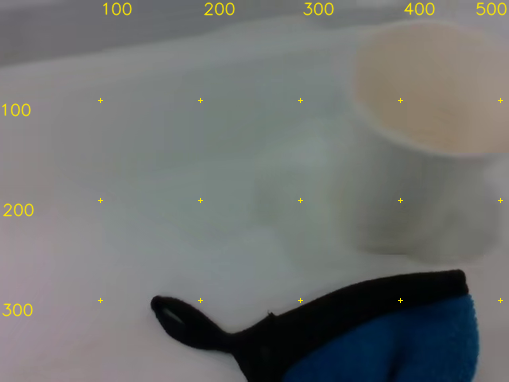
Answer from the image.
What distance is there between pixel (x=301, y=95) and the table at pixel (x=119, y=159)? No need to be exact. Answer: About 11 cm.
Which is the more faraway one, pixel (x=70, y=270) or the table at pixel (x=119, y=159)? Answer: The table at pixel (x=119, y=159).
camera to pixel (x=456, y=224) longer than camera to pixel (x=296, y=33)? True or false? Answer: False.
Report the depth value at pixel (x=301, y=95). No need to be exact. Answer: About 29 cm.
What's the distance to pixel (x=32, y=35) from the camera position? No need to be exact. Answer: About 30 cm.
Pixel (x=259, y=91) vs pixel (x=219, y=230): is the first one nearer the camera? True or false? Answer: False.
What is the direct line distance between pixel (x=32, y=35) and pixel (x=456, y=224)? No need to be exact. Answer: About 27 cm.
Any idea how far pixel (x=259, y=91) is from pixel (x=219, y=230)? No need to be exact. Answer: About 10 cm.
